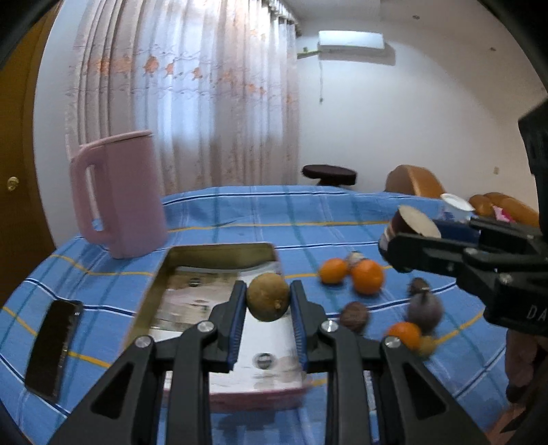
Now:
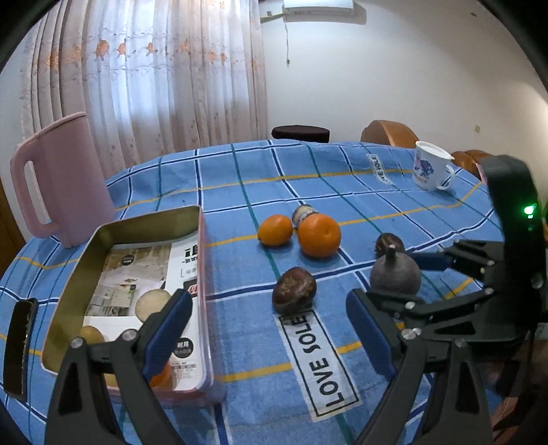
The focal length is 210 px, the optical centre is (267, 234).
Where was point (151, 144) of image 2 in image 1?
[190, 168]
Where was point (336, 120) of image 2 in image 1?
[363, 161]
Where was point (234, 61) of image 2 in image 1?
[271, 95]
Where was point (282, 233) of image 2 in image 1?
[340, 273]
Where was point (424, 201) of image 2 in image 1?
hidden
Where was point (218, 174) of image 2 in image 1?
[272, 213]
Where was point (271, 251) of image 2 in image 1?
[328, 287]
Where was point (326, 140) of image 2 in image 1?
[353, 182]
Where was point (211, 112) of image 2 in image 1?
[248, 144]
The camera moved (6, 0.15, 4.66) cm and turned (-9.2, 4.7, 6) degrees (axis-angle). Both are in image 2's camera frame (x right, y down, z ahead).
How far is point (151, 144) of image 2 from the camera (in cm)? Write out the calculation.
Same point in image 1: (190, 168)
Lens distortion: too large to triangulate
Depth by eye ≈ 100.2 cm
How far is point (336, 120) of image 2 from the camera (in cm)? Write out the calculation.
Same point in image 1: (363, 161)
Lens distortion: too large to triangulate
Depth by eye ≈ 215.0 cm
